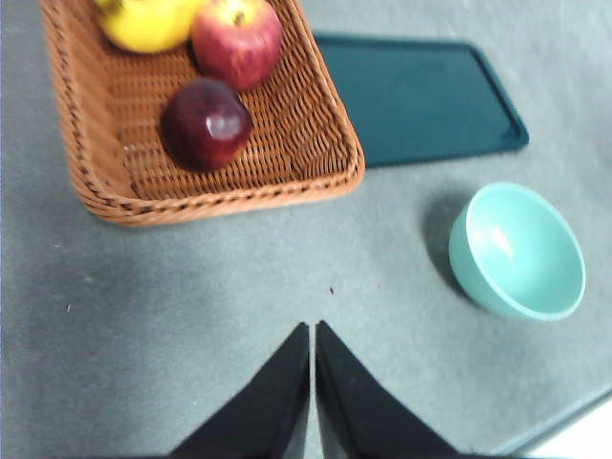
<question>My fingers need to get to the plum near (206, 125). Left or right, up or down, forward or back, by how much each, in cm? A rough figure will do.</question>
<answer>left by 7 centimeters / up by 3 centimeters / forward by 19 centimeters</answer>
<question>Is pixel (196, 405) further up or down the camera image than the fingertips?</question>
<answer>down</answer>
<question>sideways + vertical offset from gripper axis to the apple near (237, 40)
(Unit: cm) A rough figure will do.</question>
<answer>left by 6 centimeters / up by 9 centimeters</answer>
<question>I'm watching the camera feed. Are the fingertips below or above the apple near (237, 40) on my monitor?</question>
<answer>below</answer>
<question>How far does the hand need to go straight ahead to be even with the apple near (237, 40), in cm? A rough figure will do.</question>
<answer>approximately 24 centimeters</answer>
